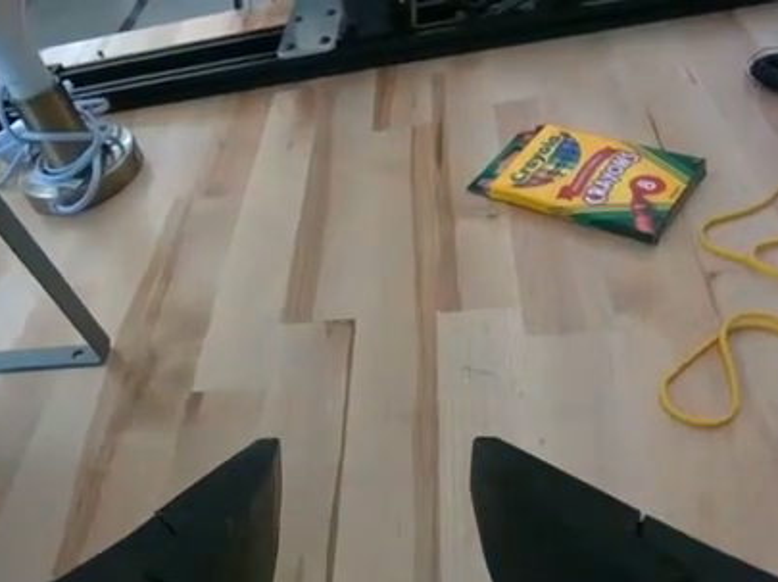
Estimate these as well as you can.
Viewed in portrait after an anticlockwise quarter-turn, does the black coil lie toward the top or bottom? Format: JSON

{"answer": "top"}

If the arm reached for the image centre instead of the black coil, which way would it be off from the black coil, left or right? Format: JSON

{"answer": "left"}

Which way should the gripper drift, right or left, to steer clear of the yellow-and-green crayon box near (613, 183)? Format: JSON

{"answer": "left"}

